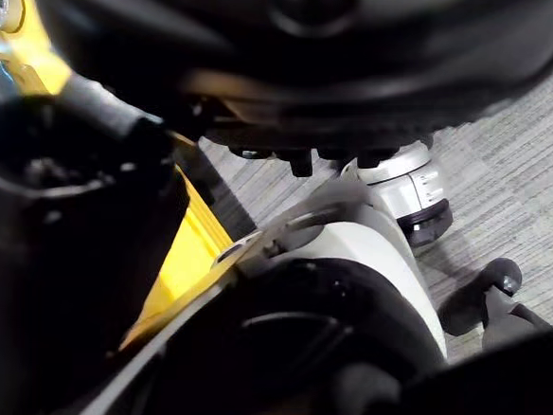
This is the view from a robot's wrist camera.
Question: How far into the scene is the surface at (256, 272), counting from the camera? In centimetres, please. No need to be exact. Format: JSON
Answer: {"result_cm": 12}

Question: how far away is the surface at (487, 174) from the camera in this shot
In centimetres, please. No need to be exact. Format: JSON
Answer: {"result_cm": 54}

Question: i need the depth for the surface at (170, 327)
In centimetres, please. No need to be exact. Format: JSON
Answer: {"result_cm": 9}

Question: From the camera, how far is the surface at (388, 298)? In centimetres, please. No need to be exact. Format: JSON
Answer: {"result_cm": 10}

